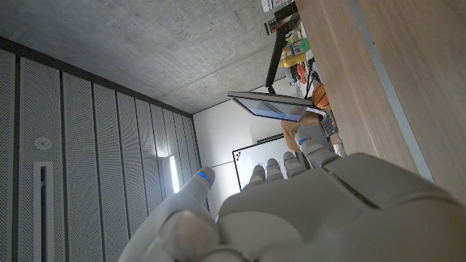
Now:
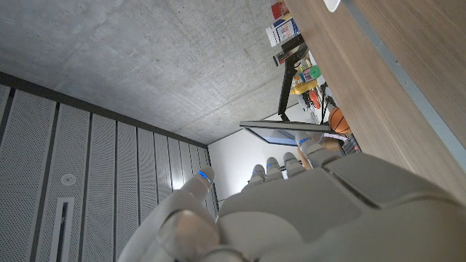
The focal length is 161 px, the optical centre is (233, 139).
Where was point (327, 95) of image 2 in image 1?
[313, 70]
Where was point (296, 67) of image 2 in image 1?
[287, 38]
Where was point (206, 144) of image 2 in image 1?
[191, 113]
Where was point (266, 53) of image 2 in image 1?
[257, 19]
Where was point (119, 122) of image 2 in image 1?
[95, 84]
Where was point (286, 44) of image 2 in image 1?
[279, 11]
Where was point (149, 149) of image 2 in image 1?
[131, 115]
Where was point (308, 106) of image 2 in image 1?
[294, 81]
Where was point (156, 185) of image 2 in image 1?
[141, 155]
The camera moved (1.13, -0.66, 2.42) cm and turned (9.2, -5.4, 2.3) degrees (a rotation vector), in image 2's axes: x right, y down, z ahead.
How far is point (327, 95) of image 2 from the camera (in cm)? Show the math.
In image 1: (313, 70)
Lens distortion: small, but non-square pixels can throw off triangulation
Depth by eye ≈ 66.6 cm
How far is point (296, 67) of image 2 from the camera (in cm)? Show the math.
In image 1: (287, 38)
Lens distortion: small, but non-square pixels can throw off triangulation
Depth by eye ≈ 134.6 cm
